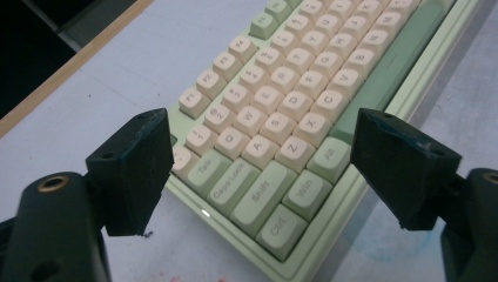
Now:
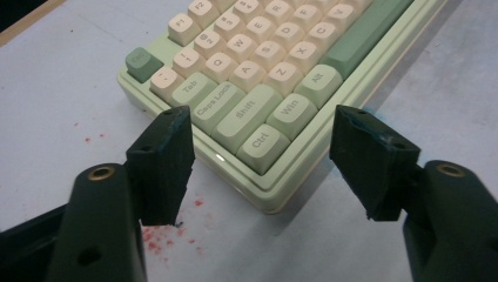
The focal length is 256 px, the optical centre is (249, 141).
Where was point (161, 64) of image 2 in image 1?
[175, 139]
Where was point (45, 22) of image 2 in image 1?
[65, 88]
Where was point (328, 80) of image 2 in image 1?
[340, 157]
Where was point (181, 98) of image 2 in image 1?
[197, 179]
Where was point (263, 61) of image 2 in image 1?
[274, 135]
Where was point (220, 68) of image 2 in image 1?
[232, 145]
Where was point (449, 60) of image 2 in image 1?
[463, 115]
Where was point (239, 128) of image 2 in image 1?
[255, 213]
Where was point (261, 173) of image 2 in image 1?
[281, 259]
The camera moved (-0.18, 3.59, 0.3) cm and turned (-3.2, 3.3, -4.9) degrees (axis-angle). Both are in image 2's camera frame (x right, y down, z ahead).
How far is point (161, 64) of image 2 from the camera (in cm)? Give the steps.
In image 1: (175, 139)
Lens distortion: small
Corrected for the turn = (175, 139) rotated by (3.2, -3.3, 4.9) degrees = (160, 117)
Parallax in y = 117 − 64 = 53 px
Pixels from centre = 117 − 141 = -24 px
Depth = (focal length × move down − pixels from centre × move ahead) ÷ parallax = (256 × 3.59 − (-24) × 0.3) ÷ 53 = (919.04 − (-7.2)) ÷ 53 = 926.24 ÷ 53 = 17.5 cm
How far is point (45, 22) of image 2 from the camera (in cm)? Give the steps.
In image 1: (65, 88)
Lens distortion: small
Corrected for the turn = (65, 88) rotated by (3.2, -3.3, 4.9) degrees = (45, 53)
Parallax in y = 53 − 22 = 31 px
Pixels from centre = 53 − 141 = -88 px
Depth = (focal length × move down − pixels from centre × move ahead) ÷ parallax = (256 × 3.59 − (-88) × 0.3) ÷ 31 = (919.04 − (-26.4)) ÷ 31 = 945.44 ÷ 31 = 30.5 cm
